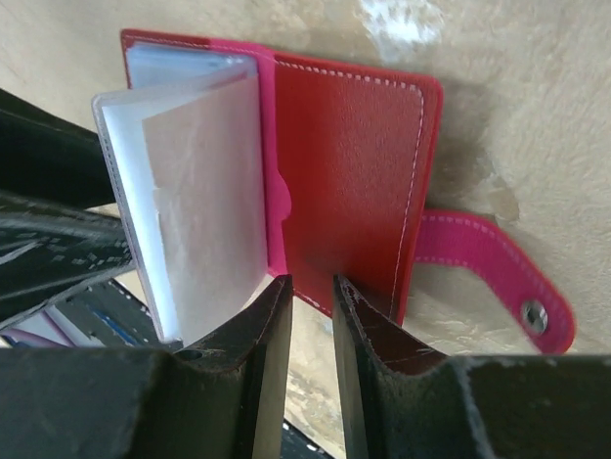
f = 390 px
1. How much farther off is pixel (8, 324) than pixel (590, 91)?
By about 1.2 inches.
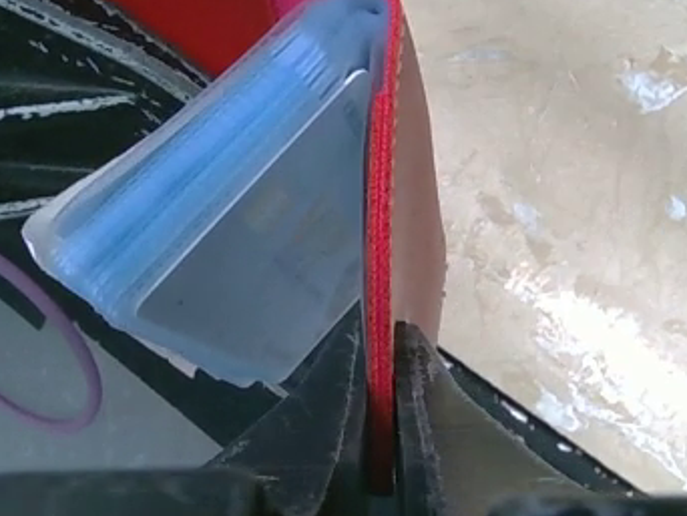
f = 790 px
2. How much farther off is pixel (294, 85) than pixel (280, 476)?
By about 1.8 inches.
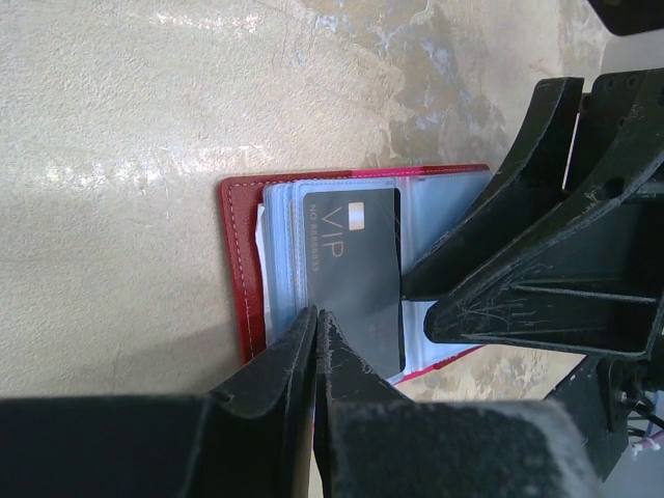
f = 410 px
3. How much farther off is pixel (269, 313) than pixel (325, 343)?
By about 1.5 inches.
